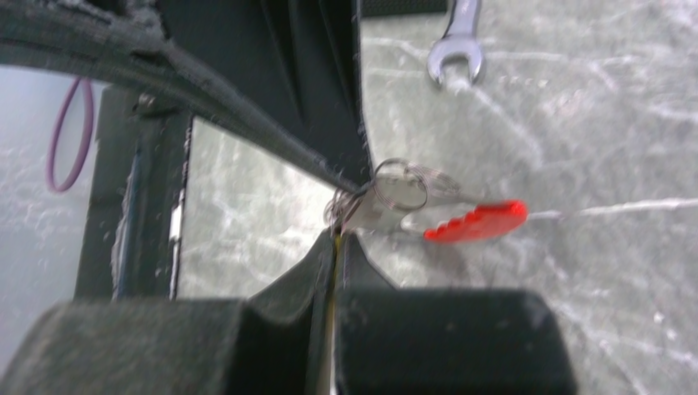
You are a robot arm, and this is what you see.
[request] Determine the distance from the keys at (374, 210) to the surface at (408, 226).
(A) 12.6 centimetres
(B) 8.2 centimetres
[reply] A
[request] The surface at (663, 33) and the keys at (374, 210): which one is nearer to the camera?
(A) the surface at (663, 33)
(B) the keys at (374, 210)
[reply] B
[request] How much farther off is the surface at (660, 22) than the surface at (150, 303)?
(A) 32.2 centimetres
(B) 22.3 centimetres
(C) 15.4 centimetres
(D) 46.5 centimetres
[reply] B
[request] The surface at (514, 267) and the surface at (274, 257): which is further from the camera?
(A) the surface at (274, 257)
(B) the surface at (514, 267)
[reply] A
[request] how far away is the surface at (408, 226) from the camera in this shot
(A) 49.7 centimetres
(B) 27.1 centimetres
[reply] B
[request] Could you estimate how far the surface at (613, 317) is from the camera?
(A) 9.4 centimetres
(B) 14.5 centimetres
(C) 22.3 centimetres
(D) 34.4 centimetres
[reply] C
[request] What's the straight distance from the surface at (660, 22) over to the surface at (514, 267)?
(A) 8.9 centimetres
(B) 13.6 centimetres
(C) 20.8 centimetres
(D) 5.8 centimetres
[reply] C
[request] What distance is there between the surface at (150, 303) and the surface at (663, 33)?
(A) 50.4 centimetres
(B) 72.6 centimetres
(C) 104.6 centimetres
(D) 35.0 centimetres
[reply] D
